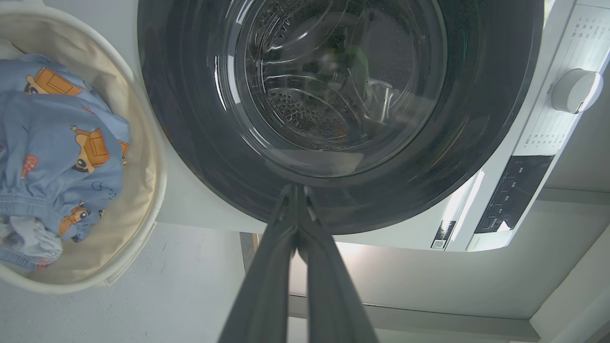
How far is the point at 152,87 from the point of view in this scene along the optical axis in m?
0.246

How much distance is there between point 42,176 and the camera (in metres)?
0.155

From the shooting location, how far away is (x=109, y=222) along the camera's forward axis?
241 mm

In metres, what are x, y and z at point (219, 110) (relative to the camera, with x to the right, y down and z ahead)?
(-0.101, -0.067, 0.282)

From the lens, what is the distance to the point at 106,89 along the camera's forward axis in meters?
0.236

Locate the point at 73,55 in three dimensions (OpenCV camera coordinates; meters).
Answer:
(-0.218, -0.107, 0.212)

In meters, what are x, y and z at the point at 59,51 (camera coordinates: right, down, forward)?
(-0.230, -0.110, 0.208)

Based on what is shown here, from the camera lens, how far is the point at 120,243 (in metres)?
0.240

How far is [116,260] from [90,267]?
22 mm

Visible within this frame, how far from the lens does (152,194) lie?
0.263 m

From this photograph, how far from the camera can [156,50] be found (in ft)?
0.756

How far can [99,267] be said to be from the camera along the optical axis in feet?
0.736

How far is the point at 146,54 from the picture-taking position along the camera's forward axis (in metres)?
0.232
